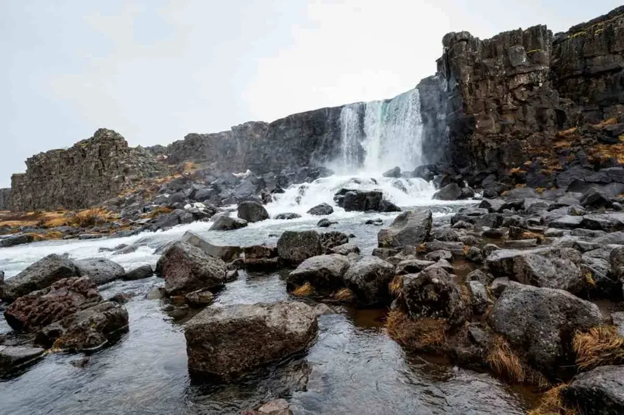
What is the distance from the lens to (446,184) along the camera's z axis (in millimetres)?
42719

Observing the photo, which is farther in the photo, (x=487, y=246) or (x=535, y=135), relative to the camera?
(x=535, y=135)

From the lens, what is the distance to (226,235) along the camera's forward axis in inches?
993

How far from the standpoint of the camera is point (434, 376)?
5758 mm

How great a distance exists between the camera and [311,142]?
7400 cm

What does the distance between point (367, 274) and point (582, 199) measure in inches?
962

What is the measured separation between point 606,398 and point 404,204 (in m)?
35.0

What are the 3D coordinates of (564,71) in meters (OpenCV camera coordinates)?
(37.22, -20.07, 50.41)

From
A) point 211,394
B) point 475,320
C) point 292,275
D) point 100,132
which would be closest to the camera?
point 211,394

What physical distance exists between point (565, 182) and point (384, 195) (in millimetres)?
17819

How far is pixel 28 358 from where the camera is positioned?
7.40m

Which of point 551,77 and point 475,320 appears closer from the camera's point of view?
point 475,320

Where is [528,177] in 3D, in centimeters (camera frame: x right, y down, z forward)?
(2413, -336, 3809)

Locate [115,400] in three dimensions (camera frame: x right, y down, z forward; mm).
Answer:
(-3326, 3275, 5789)

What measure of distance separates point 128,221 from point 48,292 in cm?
3188

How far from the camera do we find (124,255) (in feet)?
63.6

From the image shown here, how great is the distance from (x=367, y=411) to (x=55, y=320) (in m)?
8.77

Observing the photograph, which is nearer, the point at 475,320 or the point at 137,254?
the point at 475,320

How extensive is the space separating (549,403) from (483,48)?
1978 inches

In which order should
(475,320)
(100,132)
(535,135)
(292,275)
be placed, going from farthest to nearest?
(100,132) > (535,135) > (292,275) > (475,320)

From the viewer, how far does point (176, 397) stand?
18.9 ft

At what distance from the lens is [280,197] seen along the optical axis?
4638cm

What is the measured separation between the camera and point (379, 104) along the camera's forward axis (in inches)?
2286
